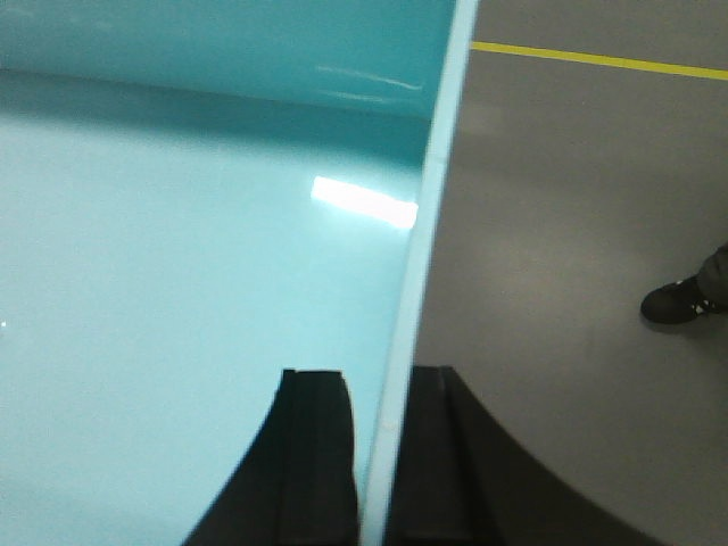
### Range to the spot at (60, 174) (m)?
0.225 m

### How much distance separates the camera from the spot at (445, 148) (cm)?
11.9 cm

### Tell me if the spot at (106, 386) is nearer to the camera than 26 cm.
Yep

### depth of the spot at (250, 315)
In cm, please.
20.8 cm

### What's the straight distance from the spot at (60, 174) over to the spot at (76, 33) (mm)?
60 mm

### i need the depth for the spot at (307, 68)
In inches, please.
8.7 in

